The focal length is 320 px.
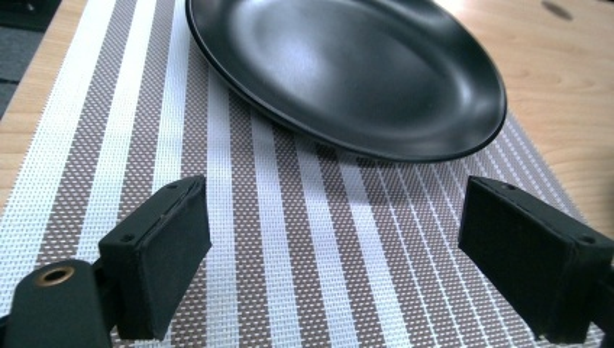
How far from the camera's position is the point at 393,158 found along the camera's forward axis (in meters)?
0.146

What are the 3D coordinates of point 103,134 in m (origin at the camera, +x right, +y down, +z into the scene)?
(-0.092, -0.018, 0.141)

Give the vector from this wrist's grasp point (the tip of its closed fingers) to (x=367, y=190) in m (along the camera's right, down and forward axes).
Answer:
(0.022, 0.001, 0.051)

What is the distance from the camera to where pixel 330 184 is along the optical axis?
160 mm

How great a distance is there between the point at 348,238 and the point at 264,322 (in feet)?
0.171

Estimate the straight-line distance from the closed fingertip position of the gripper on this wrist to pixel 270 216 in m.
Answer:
0.040

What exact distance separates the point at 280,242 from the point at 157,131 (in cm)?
8.0

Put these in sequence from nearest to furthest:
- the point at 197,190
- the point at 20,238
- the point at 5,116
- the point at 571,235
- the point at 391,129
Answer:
the point at 571,235 → the point at 197,190 → the point at 20,238 → the point at 5,116 → the point at 391,129

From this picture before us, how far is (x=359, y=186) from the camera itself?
0.165 metres

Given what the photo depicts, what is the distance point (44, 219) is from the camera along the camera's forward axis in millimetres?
116

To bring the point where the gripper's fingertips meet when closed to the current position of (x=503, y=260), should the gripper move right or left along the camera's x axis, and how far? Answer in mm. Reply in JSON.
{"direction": "right", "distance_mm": 40}

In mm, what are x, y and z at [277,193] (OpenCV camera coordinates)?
(-14, 9, 149)

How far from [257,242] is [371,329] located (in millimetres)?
58

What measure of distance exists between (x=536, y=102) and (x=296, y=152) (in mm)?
236

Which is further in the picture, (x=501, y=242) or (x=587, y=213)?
(x=587, y=213)

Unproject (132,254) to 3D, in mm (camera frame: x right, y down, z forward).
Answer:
(-34, 15, 60)

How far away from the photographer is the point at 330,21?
0.814ft

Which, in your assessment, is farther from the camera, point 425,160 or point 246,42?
point 246,42

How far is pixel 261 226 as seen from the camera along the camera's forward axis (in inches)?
5.40

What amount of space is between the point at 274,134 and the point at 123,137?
71 millimetres

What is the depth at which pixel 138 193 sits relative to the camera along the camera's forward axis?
0.428ft

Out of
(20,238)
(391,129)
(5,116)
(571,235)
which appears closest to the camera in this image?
(571,235)

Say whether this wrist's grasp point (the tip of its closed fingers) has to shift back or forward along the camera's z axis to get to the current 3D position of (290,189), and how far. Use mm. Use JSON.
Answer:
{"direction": "forward", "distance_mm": 38}

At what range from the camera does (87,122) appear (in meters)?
0.142

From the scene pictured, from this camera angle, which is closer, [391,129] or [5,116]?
[5,116]

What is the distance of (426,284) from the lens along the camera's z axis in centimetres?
14.3

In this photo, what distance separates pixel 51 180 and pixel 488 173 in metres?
0.230
